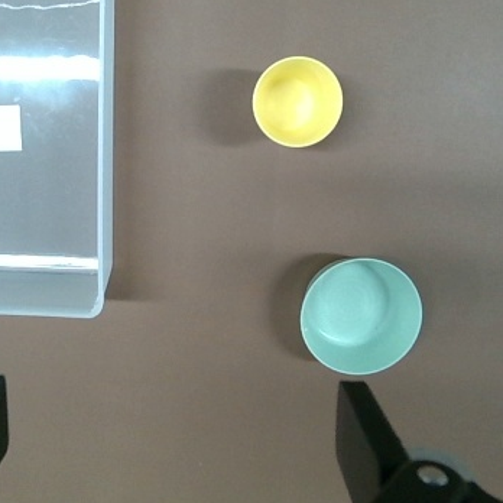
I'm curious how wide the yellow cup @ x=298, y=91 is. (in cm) Looks like 8.1 cm.
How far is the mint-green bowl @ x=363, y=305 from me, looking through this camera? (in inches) 23.3 in.
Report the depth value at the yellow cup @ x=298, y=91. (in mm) 553 mm, roughly.
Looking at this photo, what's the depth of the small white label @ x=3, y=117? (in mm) Around 562 mm.
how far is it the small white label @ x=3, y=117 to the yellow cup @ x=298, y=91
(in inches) Around 11.6 in, point to point.
